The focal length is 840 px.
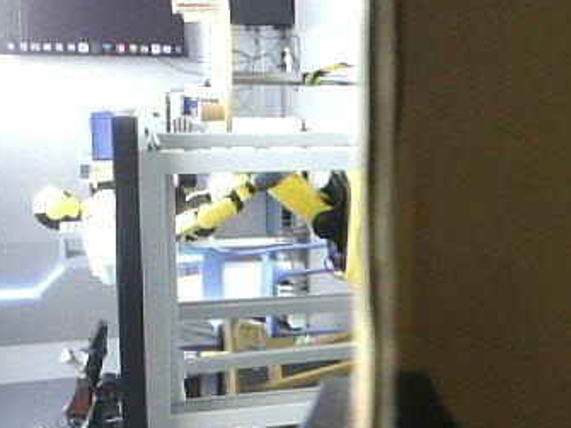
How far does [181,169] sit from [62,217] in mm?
1883

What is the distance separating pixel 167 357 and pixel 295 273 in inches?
146.04

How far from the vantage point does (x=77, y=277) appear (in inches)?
262.89

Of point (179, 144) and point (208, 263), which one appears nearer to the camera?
point (179, 144)

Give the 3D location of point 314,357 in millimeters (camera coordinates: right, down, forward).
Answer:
(121, 595, 3495)

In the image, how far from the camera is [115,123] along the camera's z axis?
1717 mm

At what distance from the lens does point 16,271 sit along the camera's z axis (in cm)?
665.6

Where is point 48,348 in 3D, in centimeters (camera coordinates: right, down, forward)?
(-180.7, 103.8, 673.5)

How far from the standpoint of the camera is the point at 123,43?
627.2cm

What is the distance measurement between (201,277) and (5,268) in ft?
6.24

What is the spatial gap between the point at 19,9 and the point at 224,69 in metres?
3.21

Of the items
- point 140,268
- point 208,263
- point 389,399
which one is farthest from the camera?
point 208,263

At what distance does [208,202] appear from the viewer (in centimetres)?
391.5

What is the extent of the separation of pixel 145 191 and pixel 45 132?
4940 mm

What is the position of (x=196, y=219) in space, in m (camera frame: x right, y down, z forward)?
(-0.393, 0.023, 3.831)

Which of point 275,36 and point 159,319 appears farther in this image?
point 275,36

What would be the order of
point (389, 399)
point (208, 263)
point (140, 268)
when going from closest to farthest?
point (389, 399), point (140, 268), point (208, 263)

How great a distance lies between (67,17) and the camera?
6201mm

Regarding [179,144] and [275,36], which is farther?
[275,36]

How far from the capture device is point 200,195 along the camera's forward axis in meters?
3.98

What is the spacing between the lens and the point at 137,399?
180.8 centimetres

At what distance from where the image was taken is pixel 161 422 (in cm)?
184.6

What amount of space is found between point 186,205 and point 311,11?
86.14 inches
